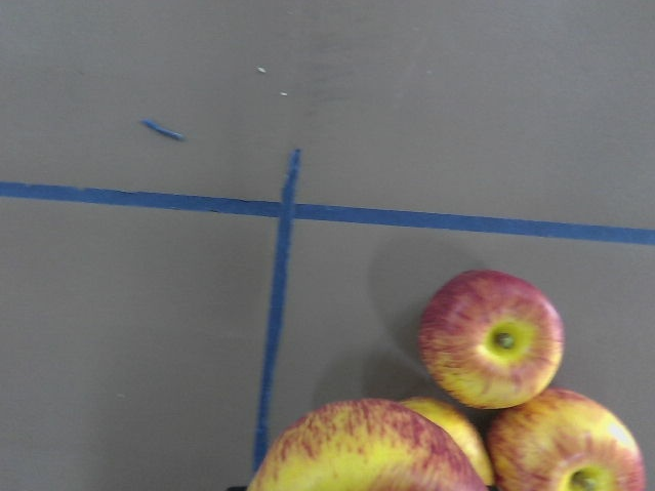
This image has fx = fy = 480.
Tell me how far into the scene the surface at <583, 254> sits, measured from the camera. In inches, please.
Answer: It's 11.8 in away.
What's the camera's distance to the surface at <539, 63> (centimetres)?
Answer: Roughly 31.1 cm.
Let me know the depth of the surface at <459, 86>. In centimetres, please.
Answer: Depth: 31.0 cm.
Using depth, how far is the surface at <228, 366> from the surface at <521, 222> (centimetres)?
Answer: The distance is about 20.4 cm.
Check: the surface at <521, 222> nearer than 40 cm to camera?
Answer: Yes
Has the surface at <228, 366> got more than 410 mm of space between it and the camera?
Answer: No
